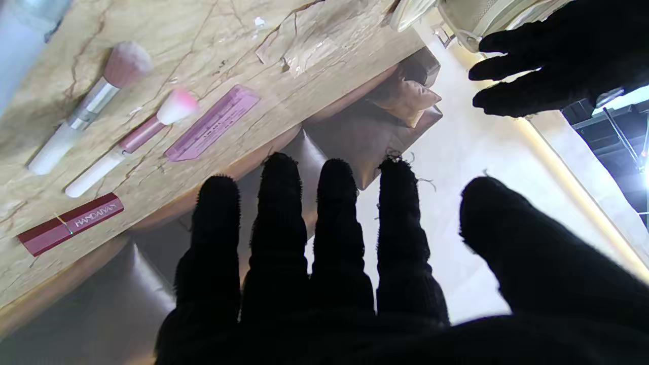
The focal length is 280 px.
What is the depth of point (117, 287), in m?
0.45
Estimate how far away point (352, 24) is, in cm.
34.2
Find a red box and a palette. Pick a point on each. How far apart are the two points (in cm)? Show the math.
Red box: pixel (71, 223), depth ≈ 27.6 cm
Palette: pixel (213, 123), depth ≈ 29.8 cm
Difference in the image plane ≈ 17.1 cm
Depth difference = 29.8 - 27.6 = 2.2 cm
Distance = sqrt(difference in the image plane^2 + depth difference^2) = sqrt(17.1^2 + 2.2^2) = 17.2 cm
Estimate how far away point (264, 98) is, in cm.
36.6
